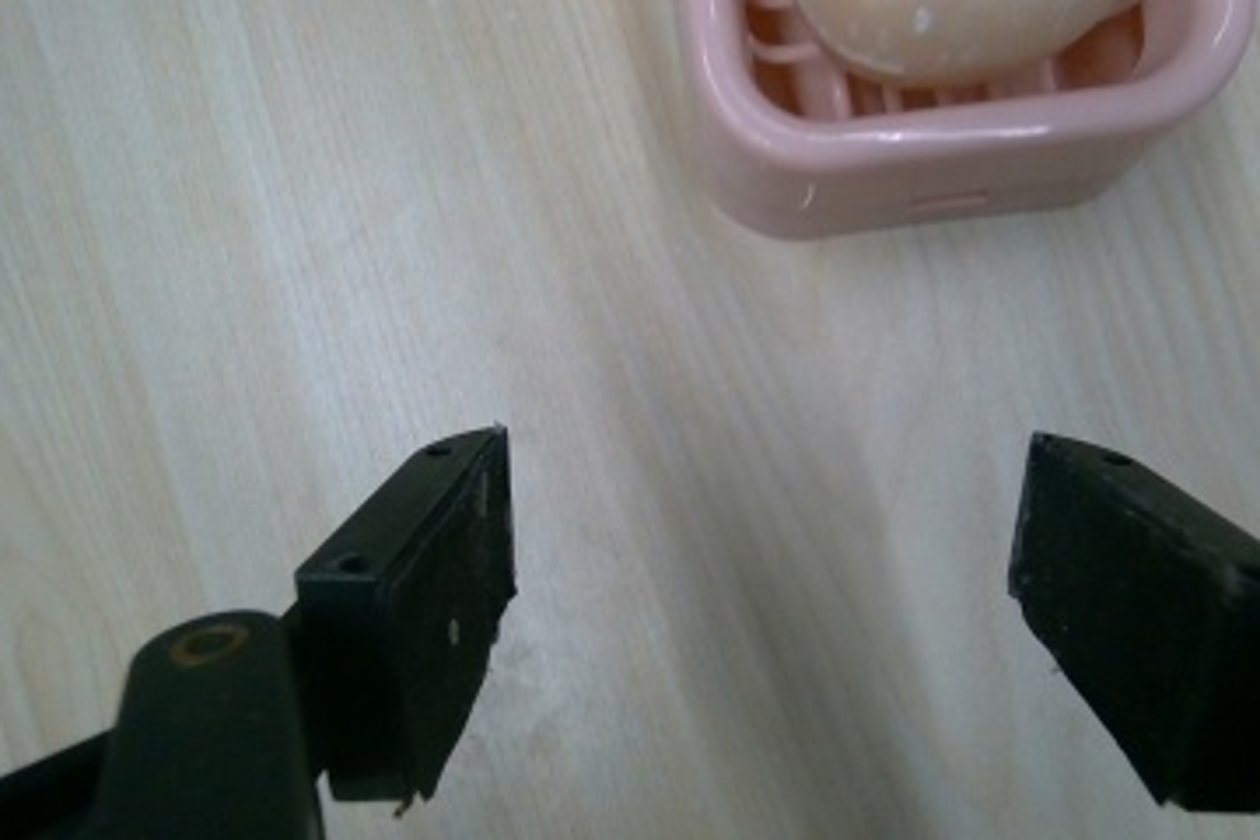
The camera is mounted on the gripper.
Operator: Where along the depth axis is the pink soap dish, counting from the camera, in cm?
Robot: 11.3 cm.
